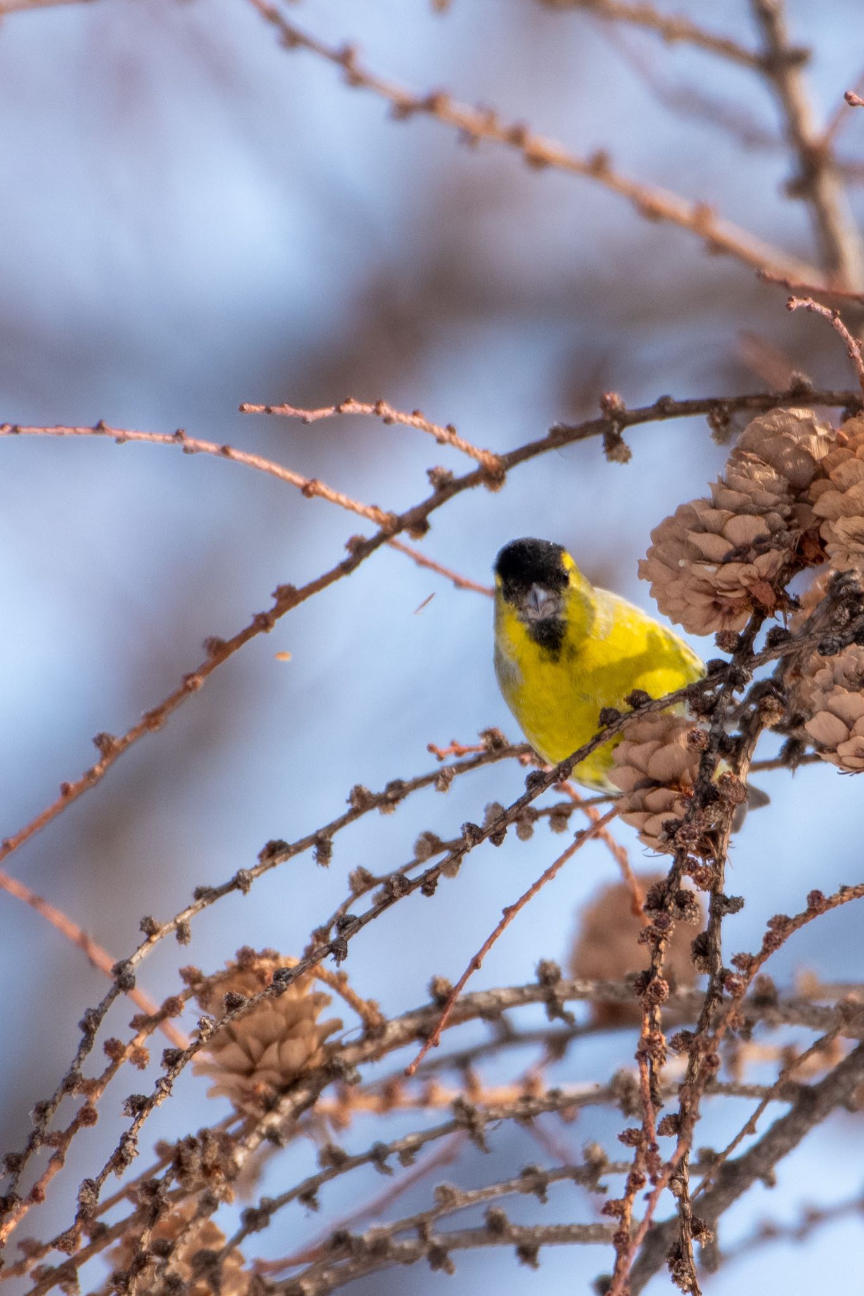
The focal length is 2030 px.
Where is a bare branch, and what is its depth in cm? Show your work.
Position in the image: (387, 417)
Endpoints: (242, 405), (499, 459)
Span in pixels = √((499 - 242)² + (459 - 405)²) = 263 px
True span ≈ 5.3 cm
Distance = focal length · true span / span in pixels = 2030 · 5.3 / 263 = 40.9 cm
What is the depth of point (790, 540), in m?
0.41
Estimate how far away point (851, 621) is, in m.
0.38
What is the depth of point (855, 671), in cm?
38.1
